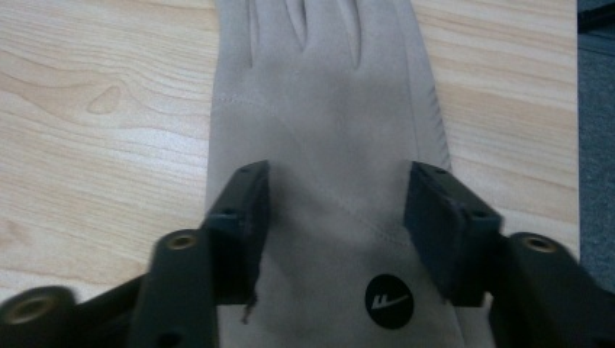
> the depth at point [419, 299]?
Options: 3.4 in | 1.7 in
3.4 in
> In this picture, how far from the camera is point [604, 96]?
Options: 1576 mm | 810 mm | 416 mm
810 mm
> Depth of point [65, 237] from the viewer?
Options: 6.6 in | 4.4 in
4.4 in
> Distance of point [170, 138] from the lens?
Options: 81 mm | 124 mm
124 mm
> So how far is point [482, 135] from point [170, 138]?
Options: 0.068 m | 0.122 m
0.122 m
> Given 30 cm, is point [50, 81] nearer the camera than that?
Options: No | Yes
Yes
